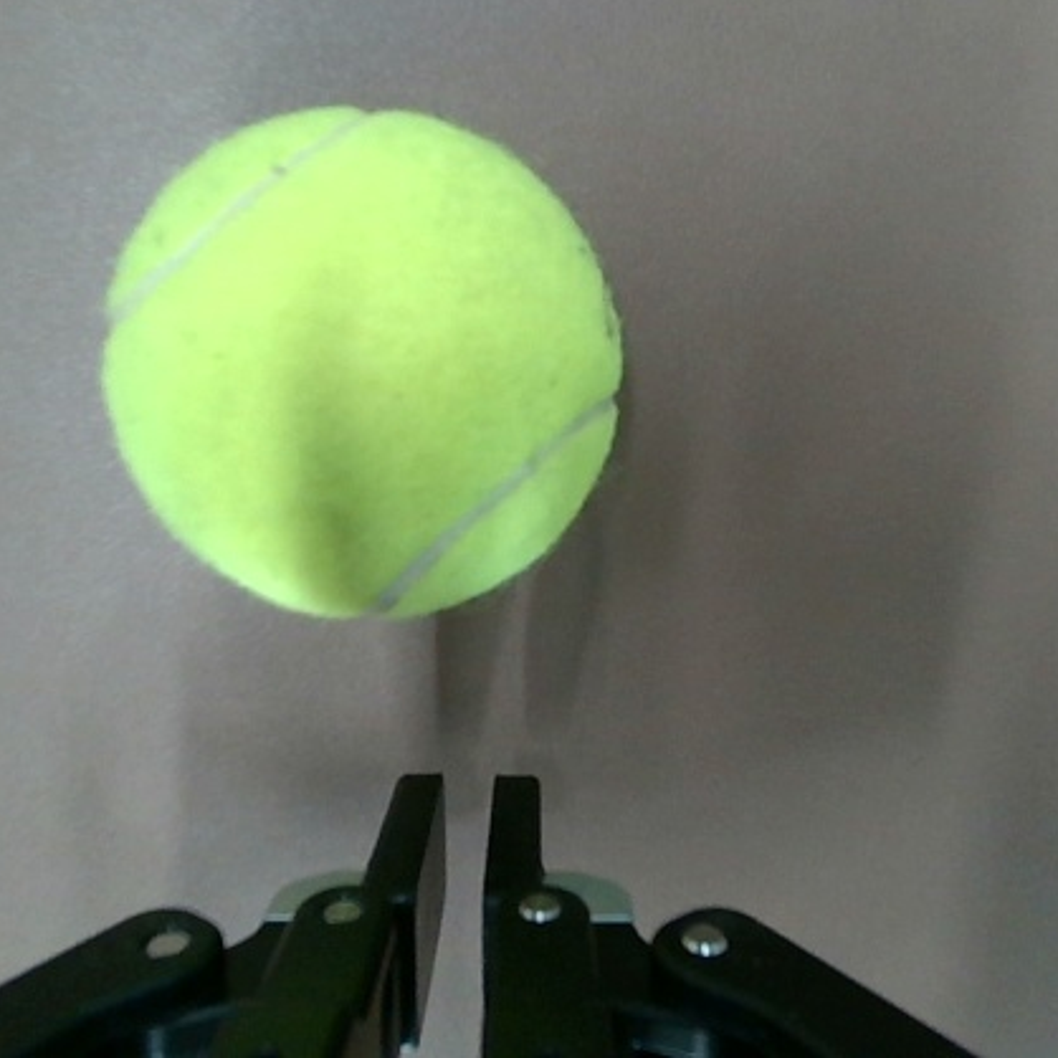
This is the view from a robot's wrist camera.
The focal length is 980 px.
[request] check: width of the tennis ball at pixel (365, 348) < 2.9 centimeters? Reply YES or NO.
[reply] NO
